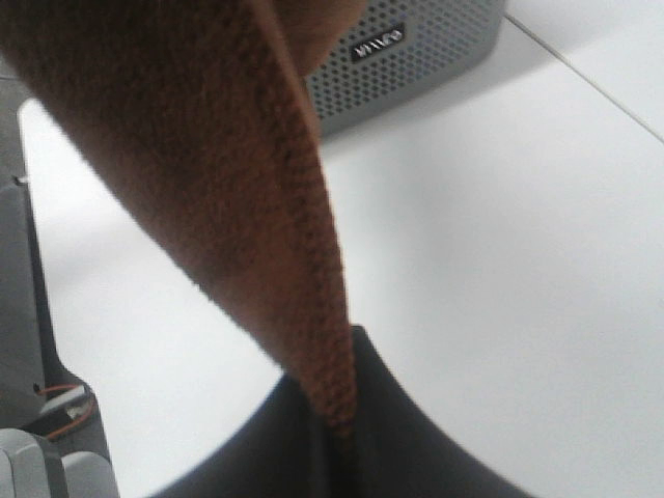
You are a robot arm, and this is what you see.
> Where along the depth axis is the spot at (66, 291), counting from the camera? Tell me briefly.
0.479 m or so.
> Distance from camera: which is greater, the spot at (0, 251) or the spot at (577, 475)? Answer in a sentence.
The spot at (0, 251) is further.
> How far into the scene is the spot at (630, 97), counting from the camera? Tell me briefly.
Roughly 0.501 m from the viewpoint.
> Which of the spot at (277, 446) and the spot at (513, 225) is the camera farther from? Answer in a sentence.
The more distant is the spot at (513, 225).
